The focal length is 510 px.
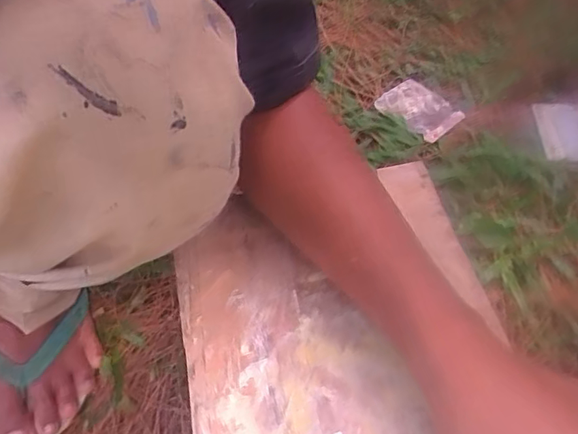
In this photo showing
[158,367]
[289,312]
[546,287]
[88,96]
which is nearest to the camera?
[88,96]

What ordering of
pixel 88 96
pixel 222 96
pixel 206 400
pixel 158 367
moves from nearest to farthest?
pixel 88 96 < pixel 222 96 < pixel 206 400 < pixel 158 367

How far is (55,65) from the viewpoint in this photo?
168mm

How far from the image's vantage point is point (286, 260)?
0.382 m

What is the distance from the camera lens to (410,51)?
2.629ft

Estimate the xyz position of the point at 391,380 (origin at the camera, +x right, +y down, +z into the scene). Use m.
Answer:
(0.062, 0.099, 0.307)

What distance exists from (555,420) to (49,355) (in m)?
0.420

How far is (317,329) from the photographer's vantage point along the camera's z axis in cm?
33.9

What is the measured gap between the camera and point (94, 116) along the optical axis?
0.566 feet

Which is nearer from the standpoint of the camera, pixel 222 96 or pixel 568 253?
pixel 222 96

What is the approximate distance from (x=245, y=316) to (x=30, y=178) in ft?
0.658

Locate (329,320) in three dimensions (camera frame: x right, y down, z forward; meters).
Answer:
(0.027, 0.070, 0.341)

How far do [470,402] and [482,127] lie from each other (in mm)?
532

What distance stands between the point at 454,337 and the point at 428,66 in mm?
618

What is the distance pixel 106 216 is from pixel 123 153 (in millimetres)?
30

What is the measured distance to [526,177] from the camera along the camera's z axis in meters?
0.637

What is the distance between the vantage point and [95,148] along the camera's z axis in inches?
6.98

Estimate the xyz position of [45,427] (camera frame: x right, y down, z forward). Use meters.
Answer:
(-0.217, 0.188, 0.452)

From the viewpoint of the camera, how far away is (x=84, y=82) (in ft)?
0.557

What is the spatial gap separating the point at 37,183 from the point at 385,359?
0.741ft

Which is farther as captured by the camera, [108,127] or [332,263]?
[332,263]

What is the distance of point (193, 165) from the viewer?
201mm
